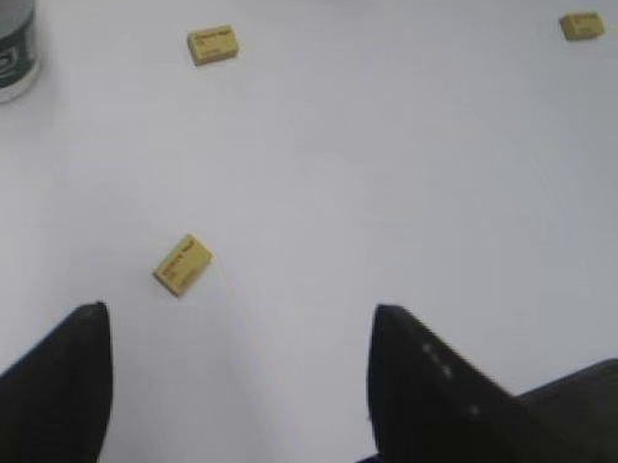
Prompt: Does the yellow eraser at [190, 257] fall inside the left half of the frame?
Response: Yes.

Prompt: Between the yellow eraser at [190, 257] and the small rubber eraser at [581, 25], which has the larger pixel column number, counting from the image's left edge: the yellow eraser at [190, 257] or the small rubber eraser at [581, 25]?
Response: The small rubber eraser.

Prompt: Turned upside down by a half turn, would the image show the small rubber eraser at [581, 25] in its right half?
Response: No.

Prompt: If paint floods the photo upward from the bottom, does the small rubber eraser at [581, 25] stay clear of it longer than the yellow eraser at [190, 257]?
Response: Yes.

